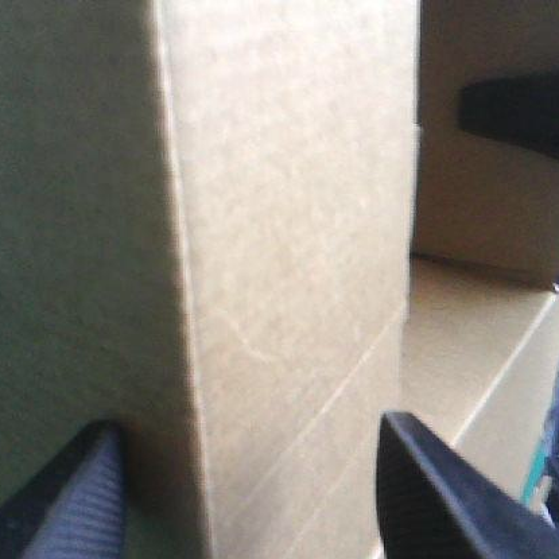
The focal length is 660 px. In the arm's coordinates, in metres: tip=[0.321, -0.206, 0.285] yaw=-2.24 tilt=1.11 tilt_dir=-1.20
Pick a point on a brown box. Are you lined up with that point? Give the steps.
Brown box: pixel (278, 202)
Where the gripper would land if lowered straight down: (246, 466)
Offset right in the picture ≈ -0.015 m (measured in the arm's xy plane; from this camera angle, the point appears right of the landing spot)
Offset up in the picture ≈ 0.038 m
Picture right, in the arm's axes = (cos(yaw), sin(yaw)) = (cos(-2.24), sin(-2.24)) = (-0.620, -0.784)
Picture up, in the arm's axes = (-sin(yaw), cos(yaw)) = (0.784, -0.620)
Move = offset right * picture right + offset up * picture up = -0.015 * (-0.620, -0.784) + 0.038 * (0.784, -0.620) = (0.039, -0.012) m
Target = tip + move = (0.321, -0.206) + (0.039, -0.012) = (0.360, -0.218) m
Length of the move = sqrt(0.039^2 + (-0.012)^2) = 0.041 m
Lined up (within 0.02 m)? 0.041 >= 0.02, so no
